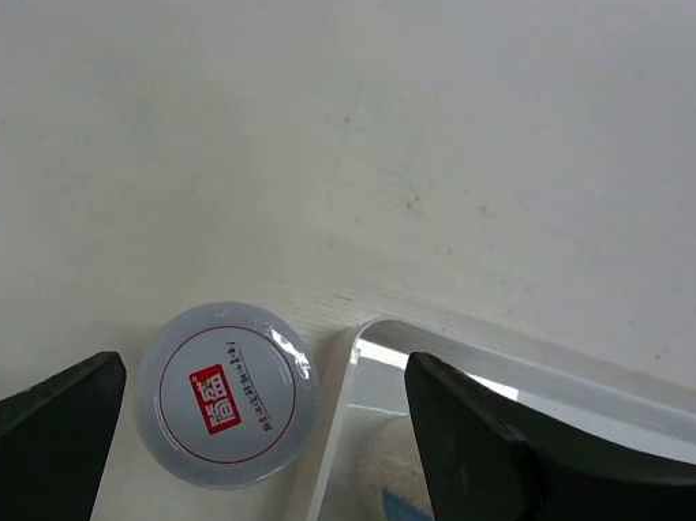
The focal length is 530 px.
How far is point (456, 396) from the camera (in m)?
0.107
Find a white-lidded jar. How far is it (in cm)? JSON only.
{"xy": [228, 396], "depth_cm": 17.3}
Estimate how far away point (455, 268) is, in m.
0.295
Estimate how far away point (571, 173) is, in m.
0.315
